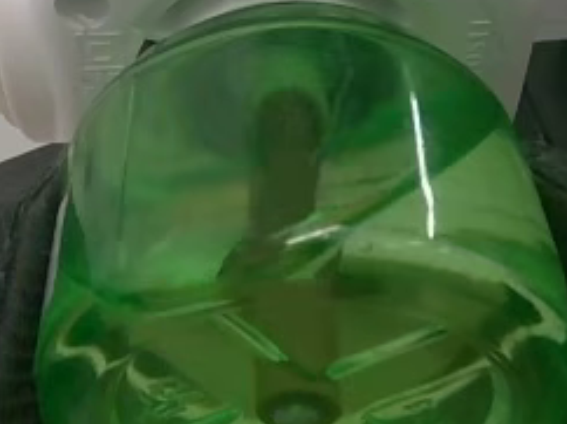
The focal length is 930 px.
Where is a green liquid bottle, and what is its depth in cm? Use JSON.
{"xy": [303, 268], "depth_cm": 6.3}
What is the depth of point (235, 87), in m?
0.07
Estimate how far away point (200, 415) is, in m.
0.07
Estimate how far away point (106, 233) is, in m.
0.07
